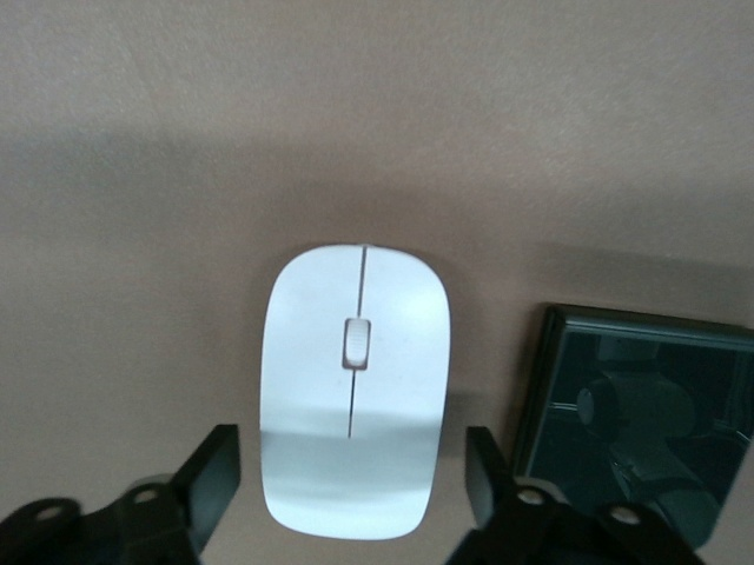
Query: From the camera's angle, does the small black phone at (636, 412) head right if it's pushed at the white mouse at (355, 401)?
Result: no
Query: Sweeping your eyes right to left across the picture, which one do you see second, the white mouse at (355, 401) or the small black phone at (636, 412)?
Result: the white mouse
